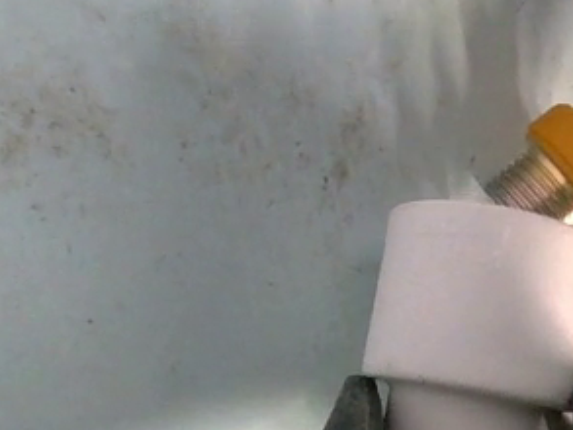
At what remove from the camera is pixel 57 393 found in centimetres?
13.1

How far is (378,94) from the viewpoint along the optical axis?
6.11 inches

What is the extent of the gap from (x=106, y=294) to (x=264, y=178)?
0.031 meters

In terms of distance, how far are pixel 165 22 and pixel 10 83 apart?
0.077 ft

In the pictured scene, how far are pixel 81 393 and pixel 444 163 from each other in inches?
3.04

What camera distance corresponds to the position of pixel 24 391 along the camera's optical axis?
0.423 ft

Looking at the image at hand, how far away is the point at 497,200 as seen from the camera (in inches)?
6.09

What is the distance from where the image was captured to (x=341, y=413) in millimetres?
121

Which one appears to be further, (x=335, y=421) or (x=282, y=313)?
(x=282, y=313)

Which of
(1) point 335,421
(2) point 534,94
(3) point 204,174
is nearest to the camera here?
(1) point 335,421

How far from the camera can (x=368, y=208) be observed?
156 mm

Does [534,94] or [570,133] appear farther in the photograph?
[534,94]

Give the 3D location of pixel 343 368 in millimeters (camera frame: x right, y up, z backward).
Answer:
(11, -28, -156)

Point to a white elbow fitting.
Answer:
(480, 350)

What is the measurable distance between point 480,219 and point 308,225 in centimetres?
3.5

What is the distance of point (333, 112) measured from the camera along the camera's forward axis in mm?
151

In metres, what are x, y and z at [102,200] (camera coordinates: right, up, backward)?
(-0.025, 0.002, -0.133)

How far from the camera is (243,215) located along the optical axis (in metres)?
0.144
